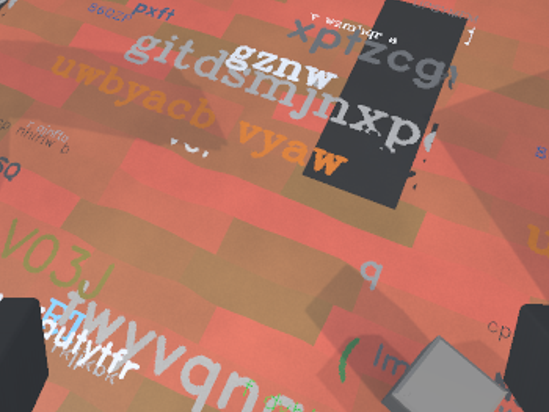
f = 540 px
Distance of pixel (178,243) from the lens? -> 208 mm
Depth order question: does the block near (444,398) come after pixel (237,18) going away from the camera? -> no
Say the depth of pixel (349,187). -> 217 mm
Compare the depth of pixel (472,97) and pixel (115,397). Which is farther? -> pixel (472,97)
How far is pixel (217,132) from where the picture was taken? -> 229 mm
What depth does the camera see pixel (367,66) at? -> 242 mm
